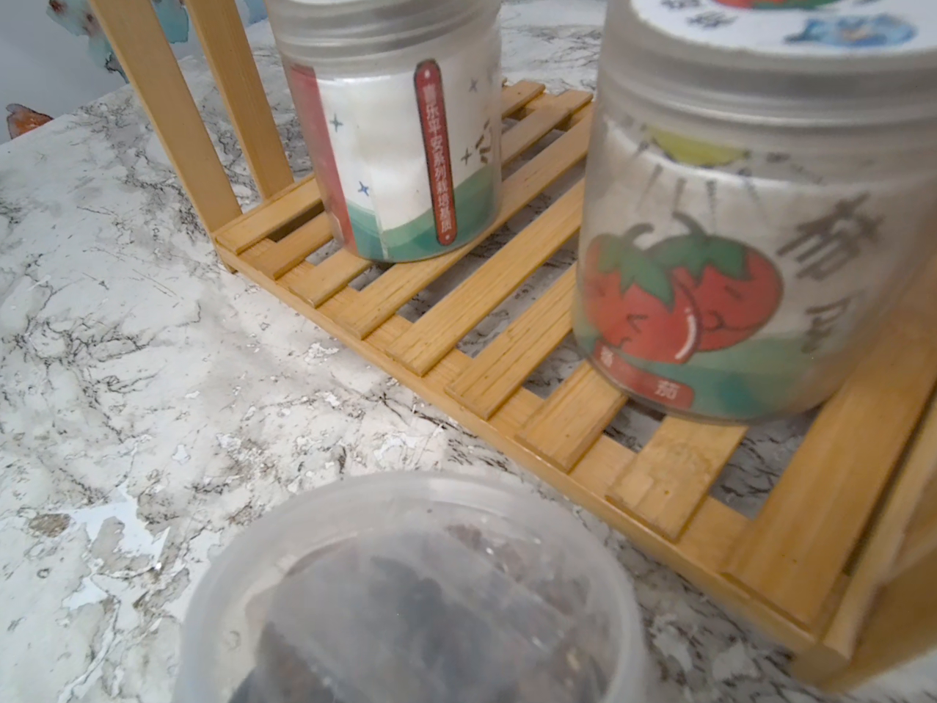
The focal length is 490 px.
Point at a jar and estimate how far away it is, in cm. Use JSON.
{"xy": [387, 42], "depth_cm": 15.5}
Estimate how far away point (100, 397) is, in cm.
22.6
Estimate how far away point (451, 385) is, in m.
0.169
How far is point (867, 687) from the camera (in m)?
0.119
